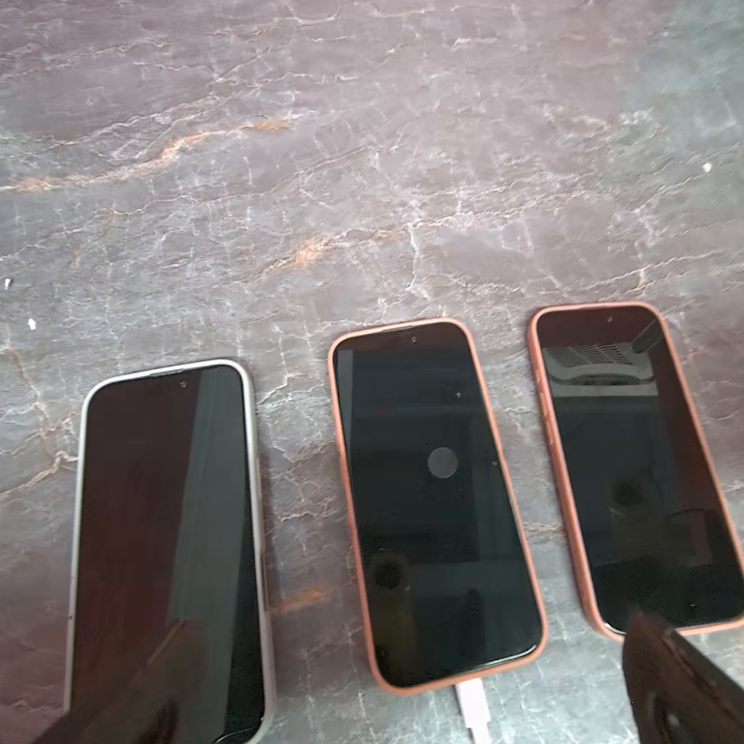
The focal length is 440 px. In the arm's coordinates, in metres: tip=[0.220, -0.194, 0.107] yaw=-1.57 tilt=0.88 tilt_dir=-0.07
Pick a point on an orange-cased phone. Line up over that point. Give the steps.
Orange-cased phone: pixel (742, 618)
Where the gripper would land: (395, 615)
Offset right in the picture ≈ 0.149 m
Offset up in the picture ≈ -0.002 m
Picture right, in the arm's axes = (cos(yaw), sin(yaw)) = (cos(-1.57), sin(-1.57)) = (0.001, -1.000)
Picture up, in the arm's axes = (-sin(yaw), cos(yaw)) = (1.000, 0.001)
Move = offset right · picture right + offset up · picture up = 0.149 · (0.001, -1.000) + (-0.002) · (1.000, 0.001) = (-0.002, -0.149) m
Goal = tip + move = (0.220, -0.194) + (-0.002, -0.149) = (0.218, -0.343) m
Length of the move = √((-0.002)² + (-0.149)²) = 0.149 m
Lined up already (within 0.02 m)? 0.149 ≥ 0.02, so no
